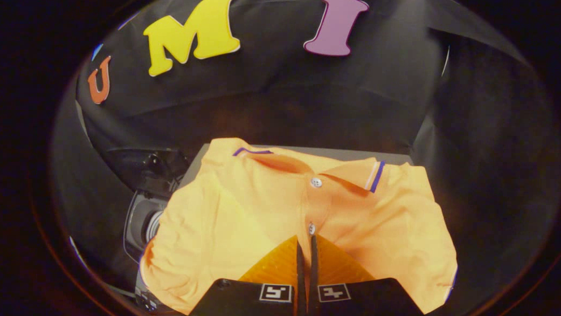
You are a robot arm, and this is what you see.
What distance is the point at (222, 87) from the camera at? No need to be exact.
It's roughly 51 cm from the lens.
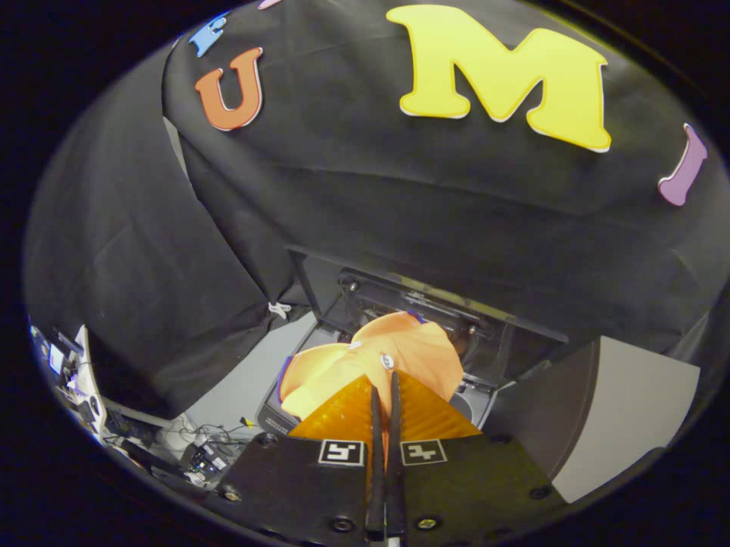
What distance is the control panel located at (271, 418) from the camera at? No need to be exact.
It's roughly 34 cm from the lens.
